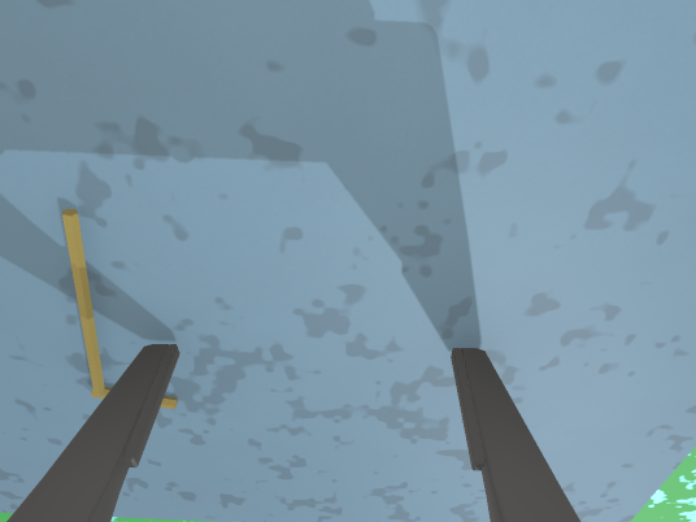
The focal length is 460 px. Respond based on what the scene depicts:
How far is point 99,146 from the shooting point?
3.69 inches

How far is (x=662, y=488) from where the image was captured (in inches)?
6.71

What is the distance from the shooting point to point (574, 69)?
3.19 inches

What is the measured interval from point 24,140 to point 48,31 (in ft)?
0.079

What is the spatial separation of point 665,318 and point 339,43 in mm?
105

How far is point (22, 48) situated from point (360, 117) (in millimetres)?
61

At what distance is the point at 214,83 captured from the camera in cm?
8.5

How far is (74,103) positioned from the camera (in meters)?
0.089

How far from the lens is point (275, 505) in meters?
0.182

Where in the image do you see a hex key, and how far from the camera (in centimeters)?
(87, 307), 11.7 centimeters

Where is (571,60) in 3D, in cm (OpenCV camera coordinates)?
(4.0, -3.6, 8.0)

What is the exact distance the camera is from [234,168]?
9.5 cm

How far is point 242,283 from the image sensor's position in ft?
0.375

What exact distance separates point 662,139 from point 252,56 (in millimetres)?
80

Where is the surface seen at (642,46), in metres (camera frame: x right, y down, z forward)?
(0.051, -0.037, 0.078)
